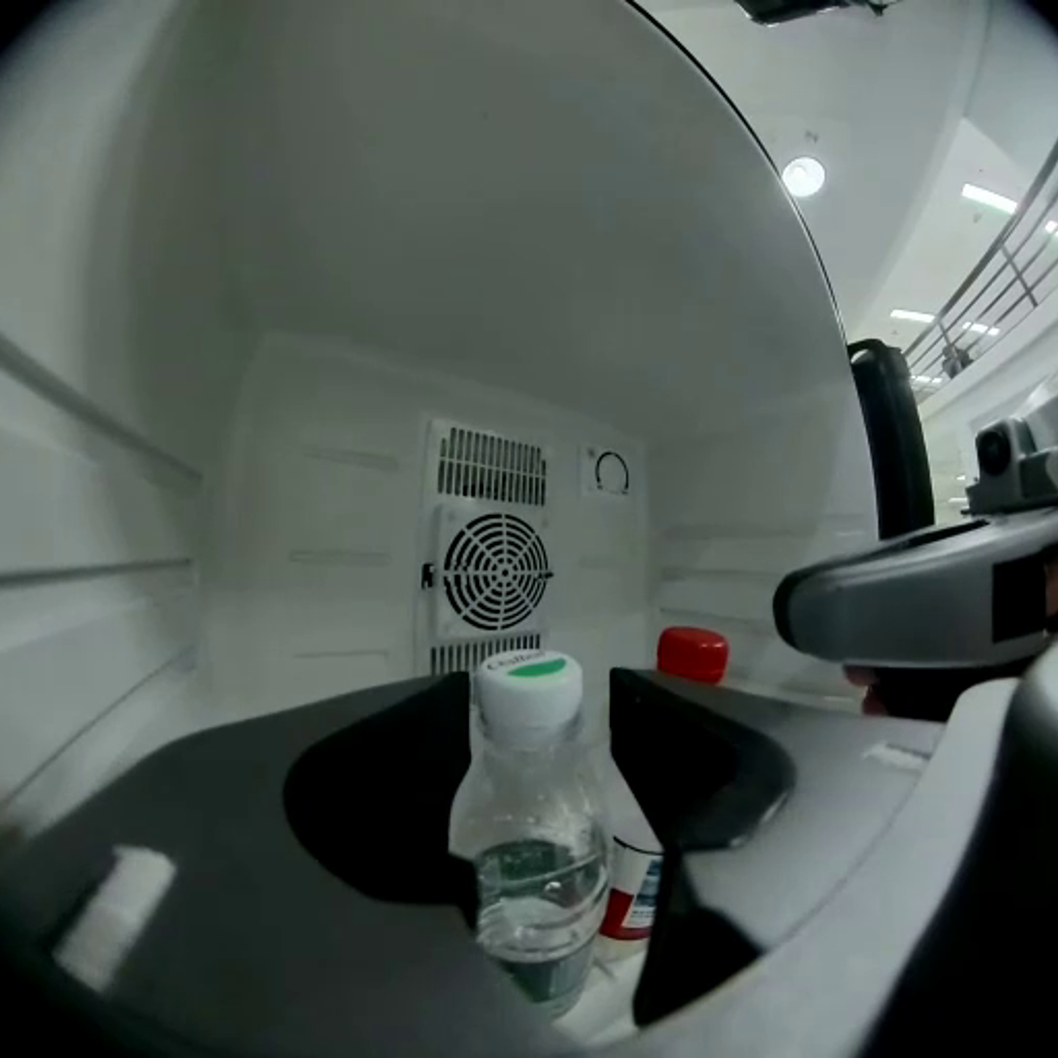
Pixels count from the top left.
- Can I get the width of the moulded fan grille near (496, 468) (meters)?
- 0.044m.
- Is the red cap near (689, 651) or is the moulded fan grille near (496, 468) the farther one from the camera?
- The moulded fan grille.
